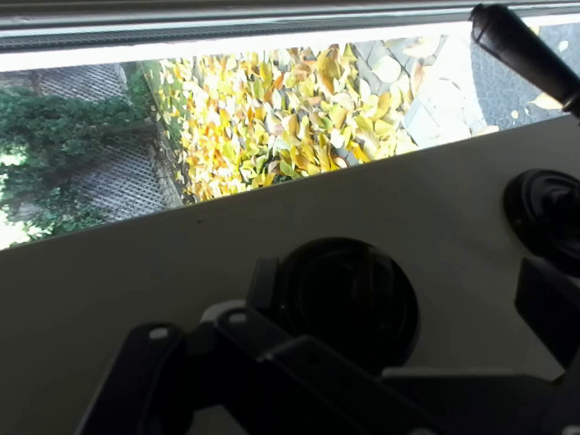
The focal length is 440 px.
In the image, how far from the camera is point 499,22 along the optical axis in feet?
0.682

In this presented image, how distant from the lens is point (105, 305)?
16.7 cm

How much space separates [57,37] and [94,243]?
0.206 meters

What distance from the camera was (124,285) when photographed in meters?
0.172

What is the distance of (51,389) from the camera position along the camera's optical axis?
14.9cm

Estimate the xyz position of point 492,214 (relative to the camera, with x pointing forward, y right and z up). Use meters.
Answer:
(0.221, 0.103, 0.002)

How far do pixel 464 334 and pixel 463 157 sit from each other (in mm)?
104

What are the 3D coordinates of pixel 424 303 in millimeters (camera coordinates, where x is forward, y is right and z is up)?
(186, 58, -37)

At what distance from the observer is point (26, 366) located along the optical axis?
0.152 metres

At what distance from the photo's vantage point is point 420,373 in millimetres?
95

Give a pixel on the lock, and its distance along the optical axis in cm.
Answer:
(350, 302), 16.6 cm

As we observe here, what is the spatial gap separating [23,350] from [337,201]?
135 mm

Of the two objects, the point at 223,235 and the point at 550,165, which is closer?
the point at 223,235

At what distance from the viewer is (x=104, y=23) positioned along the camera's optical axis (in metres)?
0.314

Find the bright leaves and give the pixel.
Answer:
(314, 121)

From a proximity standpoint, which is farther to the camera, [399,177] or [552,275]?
[399,177]

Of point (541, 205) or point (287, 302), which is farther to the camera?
point (541, 205)

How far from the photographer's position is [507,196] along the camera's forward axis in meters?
0.228

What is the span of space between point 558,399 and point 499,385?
16 millimetres
